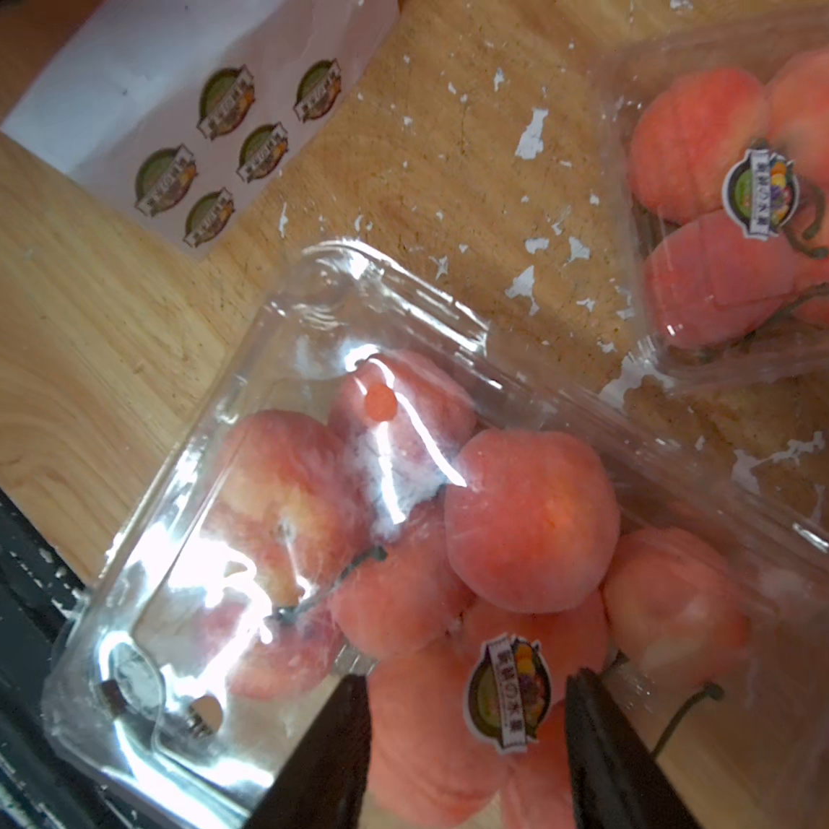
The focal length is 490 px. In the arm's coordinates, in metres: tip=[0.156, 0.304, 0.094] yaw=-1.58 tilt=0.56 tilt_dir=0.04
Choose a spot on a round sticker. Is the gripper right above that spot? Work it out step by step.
Round sticker: pixel (509, 690)
Spot straight below the gripper: (475, 672)
Offset right in the image ≈ 0.007 m
Offset up in the image ≈ -0.004 m
Image right, in the arm's axes = (cos(yaw), sin(yaw)) = (cos(-1.58), sin(-1.58)) = (-0.009, -1.000)
Image up, in the arm's axes = (-sin(yaw), cos(yaw)) = (1.000, -0.009)
Move = offset right × image right + offset up × image up = 0.007 × (-0.009, -1.000) + (-0.004) × (1.000, -0.009) = (-0.004, -0.007) m
Goal = tip + move = (0.156, 0.304) + (-0.004, -0.007) = (0.152, 0.297) m
Distance to move = √((-0.004)² + (-0.007)²) = 0.008 m
Lined up (within 0.02 m)? 0.008 < 0.02, so yes
